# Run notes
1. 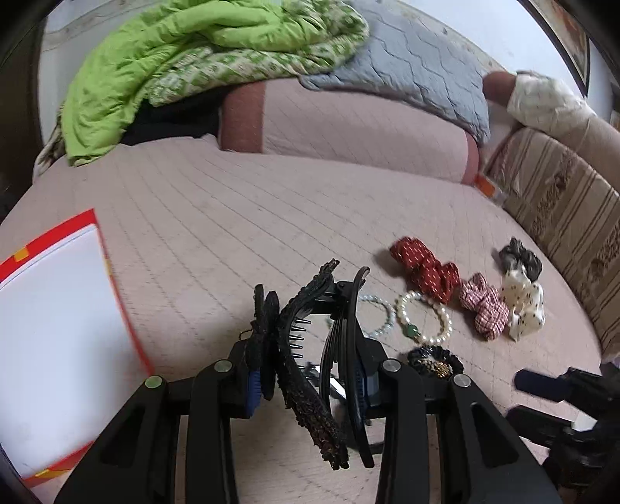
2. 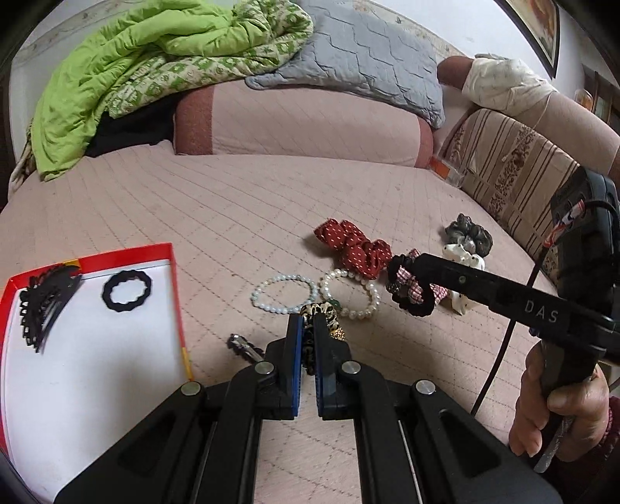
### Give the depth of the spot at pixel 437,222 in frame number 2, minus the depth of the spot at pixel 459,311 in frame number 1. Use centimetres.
19.4

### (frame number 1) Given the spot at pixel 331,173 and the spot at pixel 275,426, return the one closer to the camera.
spot at pixel 275,426

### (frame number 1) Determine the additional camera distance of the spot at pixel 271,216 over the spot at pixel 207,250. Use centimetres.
6.4

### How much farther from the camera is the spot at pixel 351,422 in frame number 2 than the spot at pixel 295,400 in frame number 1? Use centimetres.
8.0

